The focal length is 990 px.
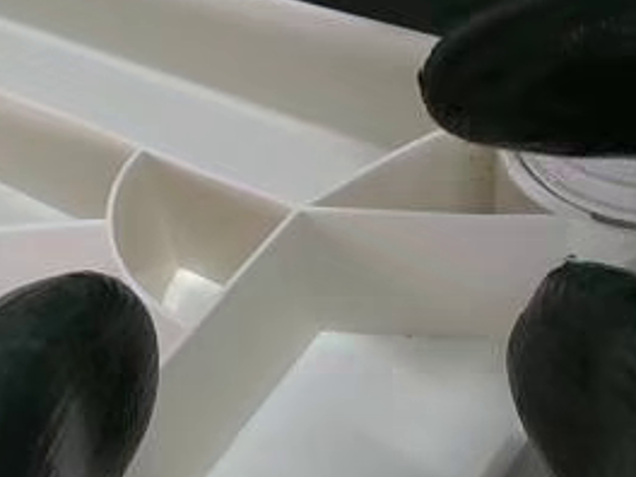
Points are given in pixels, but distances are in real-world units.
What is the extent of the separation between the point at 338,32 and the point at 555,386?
0.13m

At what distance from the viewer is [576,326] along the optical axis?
0.298 feet

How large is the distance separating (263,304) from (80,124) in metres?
0.06

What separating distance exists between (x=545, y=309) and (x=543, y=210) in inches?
2.34

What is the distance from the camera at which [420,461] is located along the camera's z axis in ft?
0.49

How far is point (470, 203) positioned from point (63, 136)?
83mm

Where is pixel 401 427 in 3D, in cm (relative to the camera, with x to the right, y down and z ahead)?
(1.3, 3.0, 15.5)

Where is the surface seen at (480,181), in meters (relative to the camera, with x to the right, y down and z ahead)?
(0.027, -0.009, 0.167)

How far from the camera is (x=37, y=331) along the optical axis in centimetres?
7.9

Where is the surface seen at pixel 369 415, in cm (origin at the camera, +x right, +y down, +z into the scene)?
(0.8, 2.8, 15.7)

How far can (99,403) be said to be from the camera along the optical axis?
0.08m

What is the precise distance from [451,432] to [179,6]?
12.8 centimetres

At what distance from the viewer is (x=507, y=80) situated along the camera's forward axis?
0.11m

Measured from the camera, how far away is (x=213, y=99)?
23.8 centimetres

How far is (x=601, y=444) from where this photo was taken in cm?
8.3

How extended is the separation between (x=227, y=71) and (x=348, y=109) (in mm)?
34

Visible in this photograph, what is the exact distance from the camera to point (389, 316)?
0.17 meters

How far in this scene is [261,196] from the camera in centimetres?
16.5
